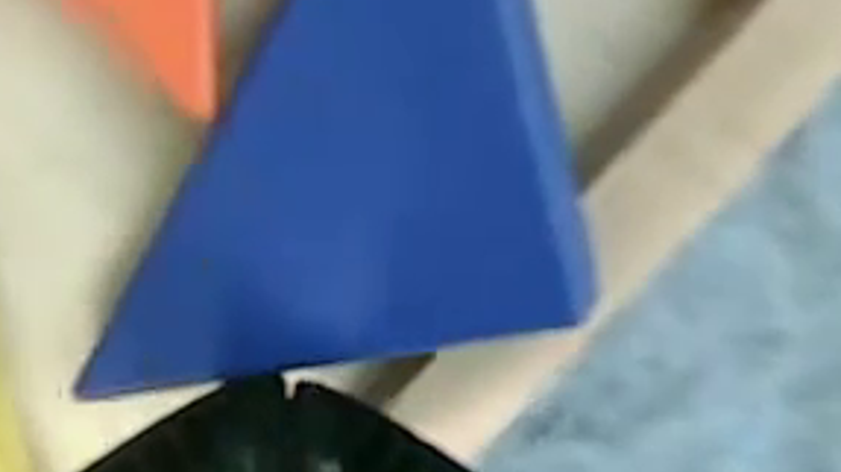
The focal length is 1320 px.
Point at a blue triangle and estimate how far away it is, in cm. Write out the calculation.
Location: (379, 200)
Opposite edges: (259, 53), (584, 228)
Apparent size = sqrt((584 - 259)^2 + (228 - 53)^2) = 369 px
Real size: about 3.1 cm
Depth = focal length * real size / apparent size = 1320 * 3.1 / 369 = 11.1 cm
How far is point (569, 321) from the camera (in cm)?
11.3
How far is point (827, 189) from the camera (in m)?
0.121
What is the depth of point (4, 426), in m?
0.126
